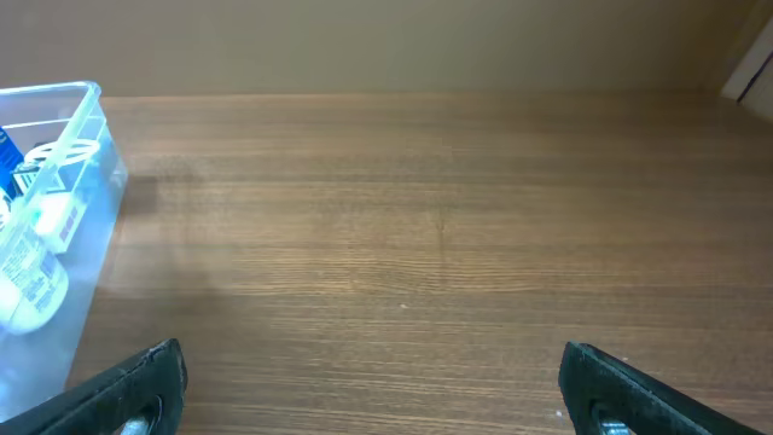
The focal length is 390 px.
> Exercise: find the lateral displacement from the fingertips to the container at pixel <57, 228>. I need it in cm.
23.2 to the left
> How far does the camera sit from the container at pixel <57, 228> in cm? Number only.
27.5
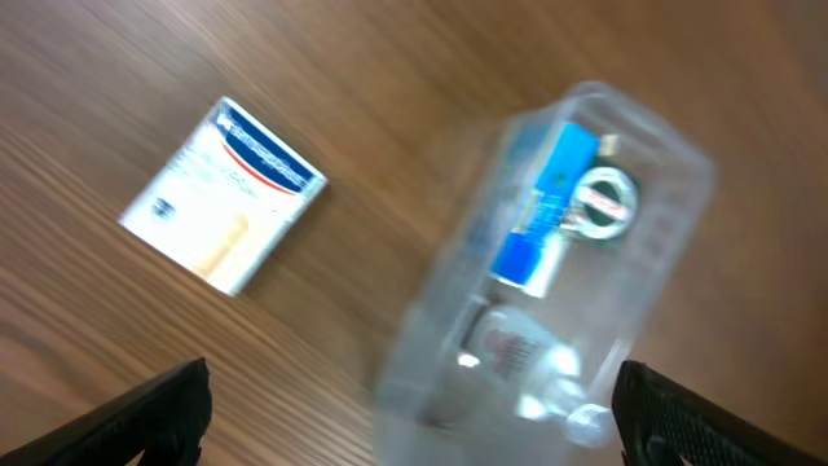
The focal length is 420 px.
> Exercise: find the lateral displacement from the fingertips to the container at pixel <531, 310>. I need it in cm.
11.0 to the right
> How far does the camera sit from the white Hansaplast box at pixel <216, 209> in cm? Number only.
27.8
